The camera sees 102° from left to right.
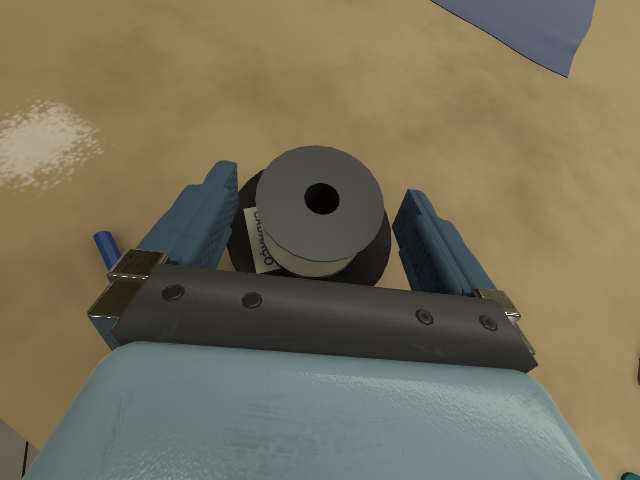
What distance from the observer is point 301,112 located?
0.938ft

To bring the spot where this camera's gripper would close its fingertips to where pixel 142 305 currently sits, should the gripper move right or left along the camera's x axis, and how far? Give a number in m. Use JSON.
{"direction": "left", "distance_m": 0.039}

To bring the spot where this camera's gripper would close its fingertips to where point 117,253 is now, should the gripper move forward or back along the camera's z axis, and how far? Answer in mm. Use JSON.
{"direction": "forward", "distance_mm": 49}

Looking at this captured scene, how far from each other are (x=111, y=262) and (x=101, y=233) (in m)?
0.026

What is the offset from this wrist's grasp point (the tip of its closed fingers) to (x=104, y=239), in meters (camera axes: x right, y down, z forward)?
(-0.167, 0.025, 0.048)

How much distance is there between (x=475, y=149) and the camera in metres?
0.306

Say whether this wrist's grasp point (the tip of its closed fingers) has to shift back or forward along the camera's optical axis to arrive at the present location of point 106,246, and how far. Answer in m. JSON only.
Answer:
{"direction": "forward", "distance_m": 0.046}

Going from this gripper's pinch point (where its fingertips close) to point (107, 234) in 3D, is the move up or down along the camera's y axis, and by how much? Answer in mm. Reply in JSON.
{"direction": "down", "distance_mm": 21}

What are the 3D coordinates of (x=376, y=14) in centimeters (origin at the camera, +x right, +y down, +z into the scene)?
(8.0, -32.0, 36.7)

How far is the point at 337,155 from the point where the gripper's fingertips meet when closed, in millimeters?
28

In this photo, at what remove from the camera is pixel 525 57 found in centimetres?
38.4

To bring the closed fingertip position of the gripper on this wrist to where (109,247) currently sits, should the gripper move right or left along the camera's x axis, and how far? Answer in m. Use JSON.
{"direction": "left", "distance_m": 0.162}

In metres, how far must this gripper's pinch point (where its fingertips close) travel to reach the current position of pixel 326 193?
0.006

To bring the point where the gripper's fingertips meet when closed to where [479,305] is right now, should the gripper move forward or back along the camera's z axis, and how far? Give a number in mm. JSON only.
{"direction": "back", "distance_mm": 79}

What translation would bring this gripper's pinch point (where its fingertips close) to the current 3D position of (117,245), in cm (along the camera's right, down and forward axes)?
(-16.5, 2.9, 5.9)

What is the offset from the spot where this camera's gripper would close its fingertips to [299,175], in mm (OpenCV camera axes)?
(-12, -11, -5)

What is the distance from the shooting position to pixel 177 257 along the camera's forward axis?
8.1 cm

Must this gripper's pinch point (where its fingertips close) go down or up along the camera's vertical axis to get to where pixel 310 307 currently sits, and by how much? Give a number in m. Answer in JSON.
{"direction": "down", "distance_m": 0.041}
